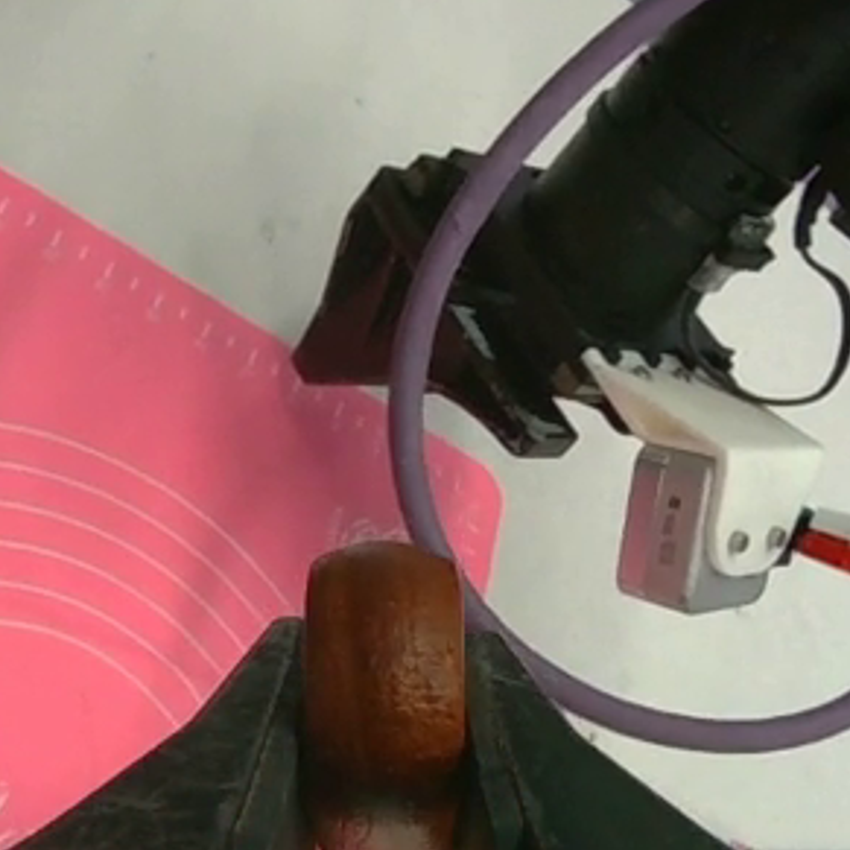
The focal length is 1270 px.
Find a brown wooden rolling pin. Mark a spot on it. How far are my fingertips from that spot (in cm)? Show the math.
Where the fingertips would meet: at (382, 664), depth ≈ 14.9 cm
Brown wooden rolling pin: at (387, 673), depth ≈ 10.7 cm
Forward = object depth - fingertip depth = 10.7 - 14.9 = -4.2 cm
Right of the fingertips ≈ 0.1 cm
Down from the fingertips ≈ -0.4 cm
Straight-line distance = √(forward² + right² + down²) = √((-4.2)² + 0.1² + (-0.4)²) = 4.2 cm
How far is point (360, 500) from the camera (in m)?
0.458
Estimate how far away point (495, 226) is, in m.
0.355
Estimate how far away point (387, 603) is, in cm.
10.9
